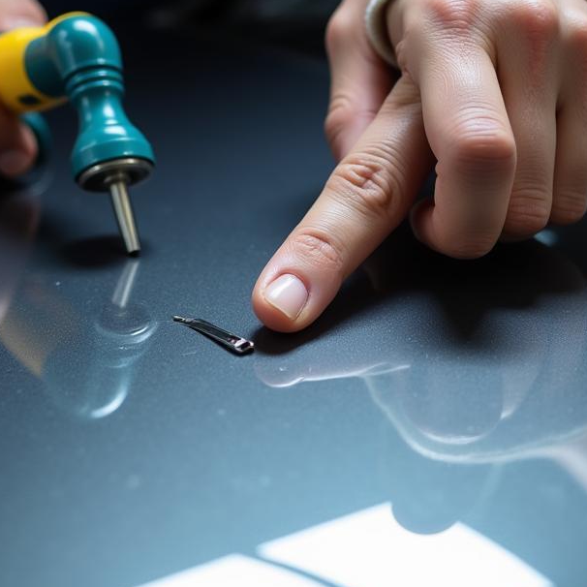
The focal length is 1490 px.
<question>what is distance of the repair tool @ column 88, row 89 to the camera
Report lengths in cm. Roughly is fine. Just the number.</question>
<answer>49</answer>
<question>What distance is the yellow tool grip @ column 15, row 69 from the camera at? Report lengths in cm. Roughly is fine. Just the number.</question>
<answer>52</answer>
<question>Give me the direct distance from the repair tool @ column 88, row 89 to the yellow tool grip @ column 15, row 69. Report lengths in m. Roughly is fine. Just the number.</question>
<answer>0.04</answer>
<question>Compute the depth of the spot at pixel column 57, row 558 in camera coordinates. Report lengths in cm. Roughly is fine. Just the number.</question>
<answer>35</answer>
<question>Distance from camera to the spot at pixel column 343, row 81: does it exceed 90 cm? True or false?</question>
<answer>false</answer>
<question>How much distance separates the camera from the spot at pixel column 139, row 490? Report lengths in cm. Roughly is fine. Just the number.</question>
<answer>36</answer>
